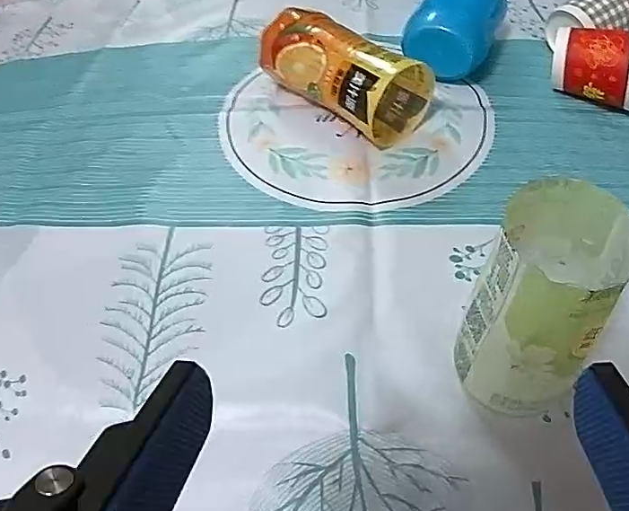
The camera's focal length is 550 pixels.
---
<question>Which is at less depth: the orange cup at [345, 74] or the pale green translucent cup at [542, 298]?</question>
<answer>pale green translucent cup</answer>
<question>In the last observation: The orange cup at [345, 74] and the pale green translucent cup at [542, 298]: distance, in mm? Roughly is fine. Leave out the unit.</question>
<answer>218</answer>
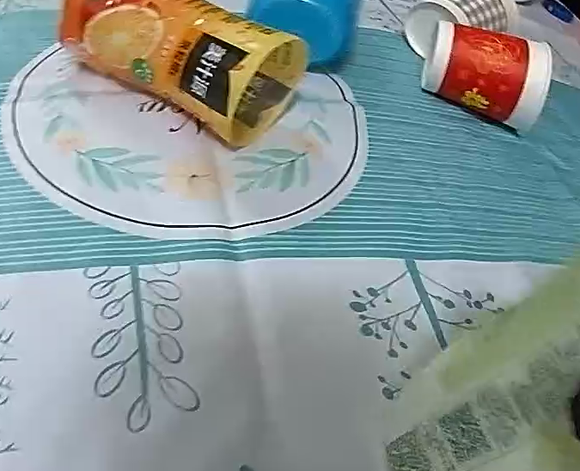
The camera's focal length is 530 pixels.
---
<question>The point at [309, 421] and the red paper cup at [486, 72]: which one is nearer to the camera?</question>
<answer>point at [309, 421]</answer>
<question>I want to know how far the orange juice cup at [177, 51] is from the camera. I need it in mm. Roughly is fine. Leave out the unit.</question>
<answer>233</answer>
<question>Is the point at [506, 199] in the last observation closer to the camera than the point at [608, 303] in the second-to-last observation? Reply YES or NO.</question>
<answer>NO</answer>
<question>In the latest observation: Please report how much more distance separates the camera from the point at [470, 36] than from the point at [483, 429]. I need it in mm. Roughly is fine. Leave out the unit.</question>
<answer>185</answer>
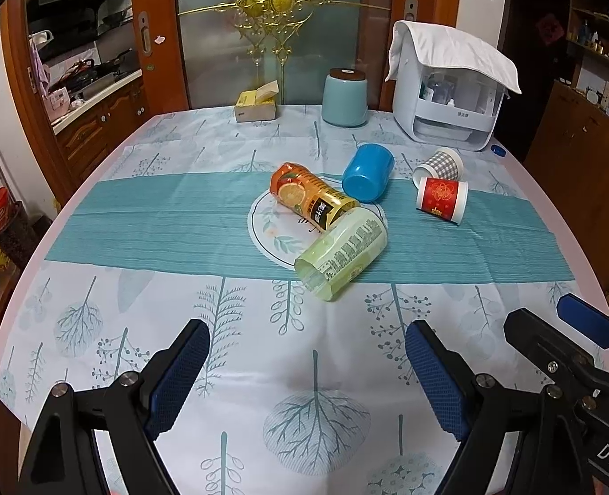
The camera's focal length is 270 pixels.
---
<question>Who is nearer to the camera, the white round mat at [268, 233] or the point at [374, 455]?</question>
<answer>point at [374, 455]</answer>
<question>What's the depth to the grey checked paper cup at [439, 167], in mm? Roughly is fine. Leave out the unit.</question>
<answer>411</answer>
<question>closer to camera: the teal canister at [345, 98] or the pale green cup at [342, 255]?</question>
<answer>pale green cup</answer>
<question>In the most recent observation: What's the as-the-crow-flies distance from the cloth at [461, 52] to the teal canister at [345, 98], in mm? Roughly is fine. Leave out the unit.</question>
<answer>295</answer>
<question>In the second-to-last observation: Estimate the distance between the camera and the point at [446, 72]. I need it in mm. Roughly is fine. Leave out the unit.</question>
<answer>326</answer>
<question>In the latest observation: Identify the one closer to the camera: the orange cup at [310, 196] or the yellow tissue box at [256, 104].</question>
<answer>orange cup</answer>
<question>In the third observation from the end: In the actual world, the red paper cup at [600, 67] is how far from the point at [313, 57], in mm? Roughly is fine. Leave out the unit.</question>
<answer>212</answer>
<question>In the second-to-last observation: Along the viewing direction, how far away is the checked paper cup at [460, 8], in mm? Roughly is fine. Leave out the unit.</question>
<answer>357</answer>
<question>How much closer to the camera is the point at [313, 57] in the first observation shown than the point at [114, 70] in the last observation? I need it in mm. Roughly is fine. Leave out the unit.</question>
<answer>900</answer>
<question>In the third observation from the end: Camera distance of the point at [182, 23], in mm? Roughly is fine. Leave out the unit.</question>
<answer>502</answer>
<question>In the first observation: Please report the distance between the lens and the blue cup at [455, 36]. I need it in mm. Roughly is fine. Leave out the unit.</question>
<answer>375</answer>
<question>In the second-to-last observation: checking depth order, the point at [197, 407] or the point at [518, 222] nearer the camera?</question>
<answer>point at [197, 407]</answer>
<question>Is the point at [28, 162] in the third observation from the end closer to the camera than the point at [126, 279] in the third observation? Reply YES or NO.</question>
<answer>NO</answer>
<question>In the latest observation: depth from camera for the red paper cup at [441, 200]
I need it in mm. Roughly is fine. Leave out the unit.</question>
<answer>368</answer>
